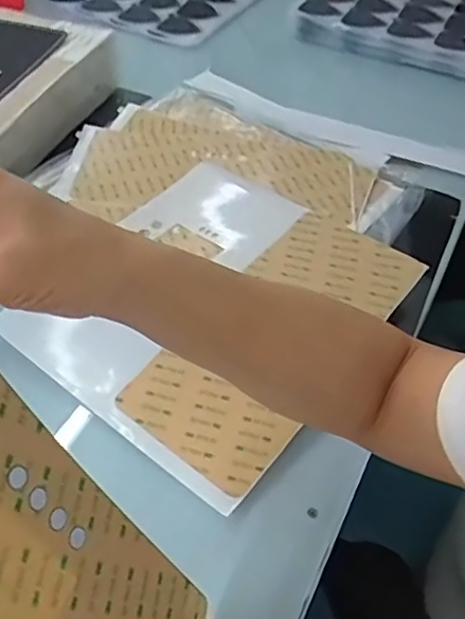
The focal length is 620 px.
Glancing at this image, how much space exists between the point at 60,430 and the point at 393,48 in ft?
2.374

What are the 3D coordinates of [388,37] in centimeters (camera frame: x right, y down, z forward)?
(22.6, -39.5, 91.1)

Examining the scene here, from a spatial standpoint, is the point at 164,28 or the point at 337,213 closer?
the point at 337,213

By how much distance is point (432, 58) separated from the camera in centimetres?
88.3

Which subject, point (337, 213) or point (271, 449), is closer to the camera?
point (271, 449)

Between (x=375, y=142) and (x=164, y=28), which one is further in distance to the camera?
(x=164, y=28)

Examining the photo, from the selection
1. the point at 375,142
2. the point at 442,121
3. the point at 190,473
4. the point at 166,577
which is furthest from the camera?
the point at 442,121

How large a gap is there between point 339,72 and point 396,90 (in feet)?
0.315

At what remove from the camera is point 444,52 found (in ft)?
2.878

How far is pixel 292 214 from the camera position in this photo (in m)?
0.636

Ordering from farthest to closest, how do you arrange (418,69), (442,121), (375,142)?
1. (442,121)
2. (418,69)
3. (375,142)

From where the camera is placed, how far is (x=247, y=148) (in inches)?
27.80

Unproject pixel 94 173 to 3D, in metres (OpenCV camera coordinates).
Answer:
(-0.147, -0.145, 0.656)

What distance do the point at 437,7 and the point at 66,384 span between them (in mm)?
837

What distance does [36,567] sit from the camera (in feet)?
0.984

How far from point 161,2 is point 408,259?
0.675m

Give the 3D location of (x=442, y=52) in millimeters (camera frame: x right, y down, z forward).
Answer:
(293, -360, 879)

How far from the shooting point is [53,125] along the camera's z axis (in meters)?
0.713

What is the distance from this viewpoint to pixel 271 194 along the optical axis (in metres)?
0.637

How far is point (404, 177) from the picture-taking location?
687 millimetres

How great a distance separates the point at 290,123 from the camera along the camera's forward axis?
30.86 inches

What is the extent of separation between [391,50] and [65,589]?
0.845 metres

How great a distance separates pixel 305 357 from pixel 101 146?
0.434 m
